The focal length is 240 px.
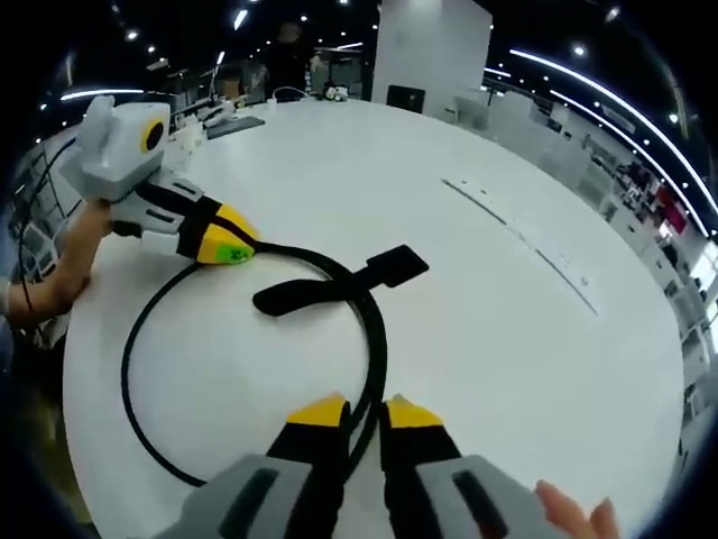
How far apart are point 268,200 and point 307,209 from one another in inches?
2.20

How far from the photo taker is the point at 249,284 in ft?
0.555

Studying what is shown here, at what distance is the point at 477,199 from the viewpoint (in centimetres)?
29.0

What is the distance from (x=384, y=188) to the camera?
0.930ft

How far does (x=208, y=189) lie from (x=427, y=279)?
0.323 metres

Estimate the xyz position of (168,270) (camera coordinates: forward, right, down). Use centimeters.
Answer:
(17.1, -18.5, -1.5)

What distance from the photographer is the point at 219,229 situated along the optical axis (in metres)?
0.159

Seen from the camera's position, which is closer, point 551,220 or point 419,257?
point 419,257

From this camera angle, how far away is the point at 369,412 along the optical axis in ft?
0.381

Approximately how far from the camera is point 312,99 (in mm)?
1136

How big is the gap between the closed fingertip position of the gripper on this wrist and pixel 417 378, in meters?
0.023

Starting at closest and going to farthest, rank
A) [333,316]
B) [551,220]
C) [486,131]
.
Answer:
1. [333,316]
2. [551,220]
3. [486,131]

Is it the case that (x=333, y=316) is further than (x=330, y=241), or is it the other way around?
(x=330, y=241)

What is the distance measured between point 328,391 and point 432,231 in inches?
7.11

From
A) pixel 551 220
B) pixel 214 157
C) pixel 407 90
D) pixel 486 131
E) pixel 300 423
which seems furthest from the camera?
pixel 407 90

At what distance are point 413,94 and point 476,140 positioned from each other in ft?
6.414

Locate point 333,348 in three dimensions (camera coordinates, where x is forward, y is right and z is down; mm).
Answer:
(143, -17, 39)

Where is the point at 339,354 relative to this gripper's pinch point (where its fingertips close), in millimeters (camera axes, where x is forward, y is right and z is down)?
(13, -25, -13)

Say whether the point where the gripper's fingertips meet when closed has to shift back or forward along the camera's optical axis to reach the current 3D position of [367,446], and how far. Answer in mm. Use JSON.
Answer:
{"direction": "back", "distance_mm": 23}

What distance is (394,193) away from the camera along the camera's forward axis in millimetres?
276

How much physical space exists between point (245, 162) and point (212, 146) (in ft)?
0.798

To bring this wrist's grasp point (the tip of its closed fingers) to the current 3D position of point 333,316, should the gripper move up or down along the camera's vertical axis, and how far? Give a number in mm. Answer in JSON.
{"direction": "up", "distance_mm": 34}

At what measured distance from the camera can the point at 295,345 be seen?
0.465 ft

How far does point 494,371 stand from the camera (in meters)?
0.137

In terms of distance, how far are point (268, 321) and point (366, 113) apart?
0.878 m

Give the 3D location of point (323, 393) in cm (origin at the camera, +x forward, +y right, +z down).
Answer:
(12.3, -2.2, 6.2)
